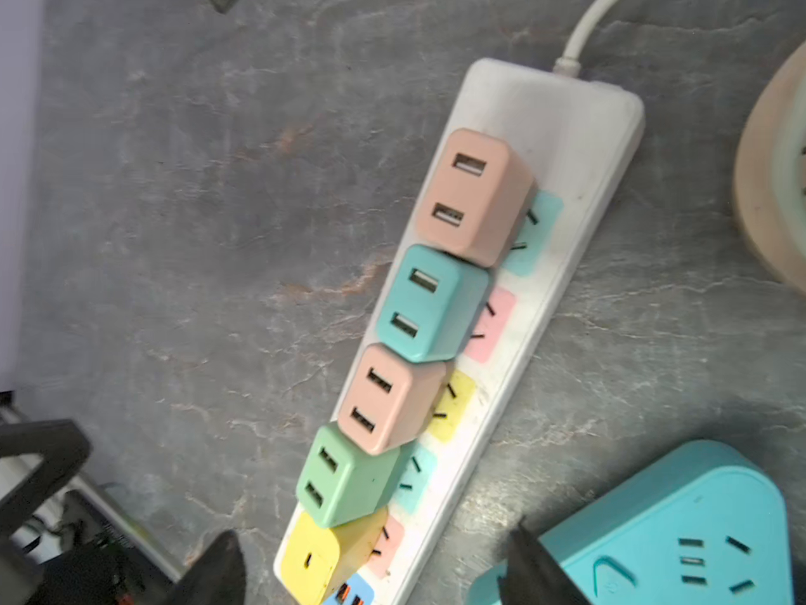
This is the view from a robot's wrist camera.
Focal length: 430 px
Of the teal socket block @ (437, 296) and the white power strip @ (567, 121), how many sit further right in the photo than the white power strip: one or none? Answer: None.
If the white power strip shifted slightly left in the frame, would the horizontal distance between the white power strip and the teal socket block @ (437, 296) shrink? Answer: Yes.
